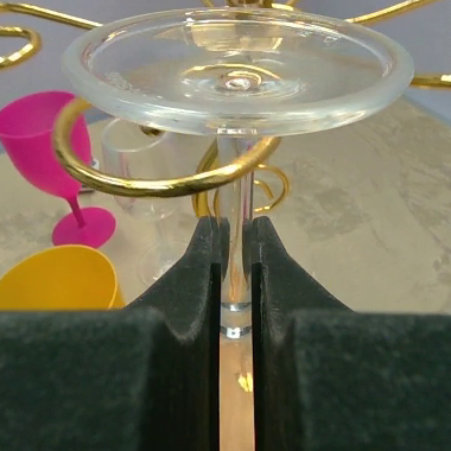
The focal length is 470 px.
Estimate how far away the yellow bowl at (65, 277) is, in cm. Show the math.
Physical span ≈ 7.5 cm
Edge pixels: (1, 278), (116, 276)
Span in pixels = √((116 − 1)² + (278 − 276)²) = 115 px
Depth = focal length × physical span ÷ span in pixels = 470 × 7.5 ÷ 115 = 30.7 cm
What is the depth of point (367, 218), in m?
0.545
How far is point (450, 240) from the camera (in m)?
0.513
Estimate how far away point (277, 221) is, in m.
0.550
